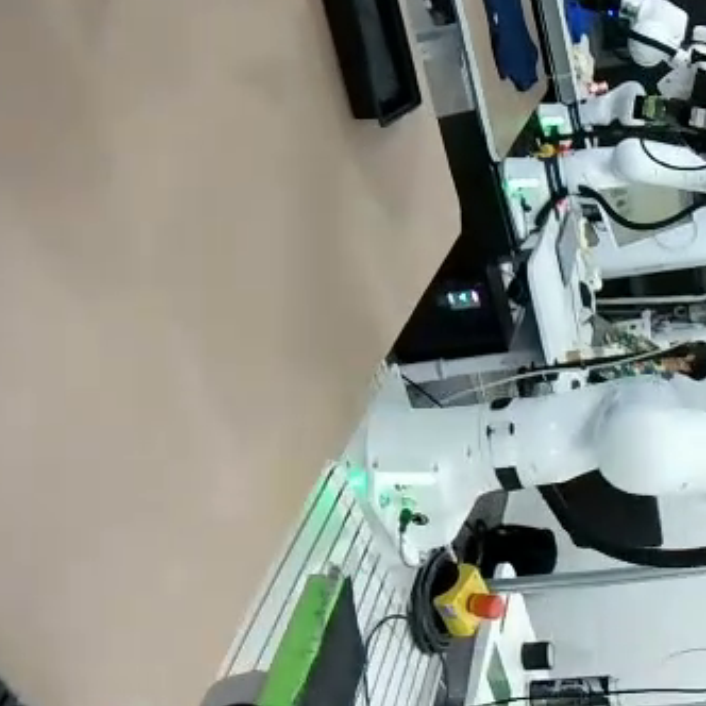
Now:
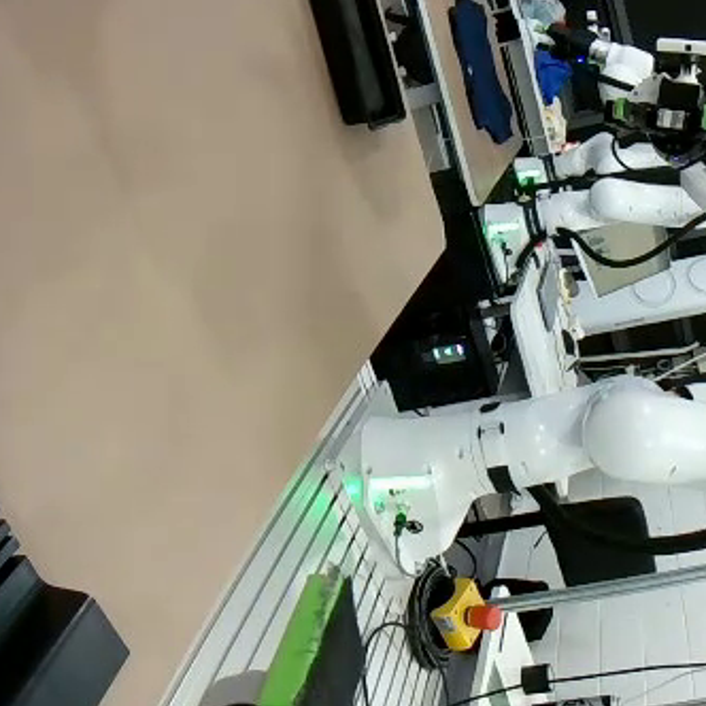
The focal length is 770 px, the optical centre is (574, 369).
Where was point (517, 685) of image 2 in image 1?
[517, 662]
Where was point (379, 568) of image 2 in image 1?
[383, 560]
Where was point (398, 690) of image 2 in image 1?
[399, 679]
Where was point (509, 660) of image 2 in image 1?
[510, 639]
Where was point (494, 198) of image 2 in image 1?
[515, 151]
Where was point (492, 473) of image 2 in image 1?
[499, 472]
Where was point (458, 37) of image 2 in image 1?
out of view
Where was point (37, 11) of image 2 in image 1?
out of view
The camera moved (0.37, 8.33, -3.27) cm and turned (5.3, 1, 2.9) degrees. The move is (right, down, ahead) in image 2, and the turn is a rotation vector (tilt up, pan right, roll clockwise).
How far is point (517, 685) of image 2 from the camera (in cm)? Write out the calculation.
In image 1: (517, 662)
Lens distortion: too large to triangulate
Depth ≈ 123.5 cm
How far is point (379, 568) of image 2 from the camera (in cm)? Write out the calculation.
In image 1: (383, 560)
Lens distortion: too large to triangulate
Depth ≈ 89.5 cm
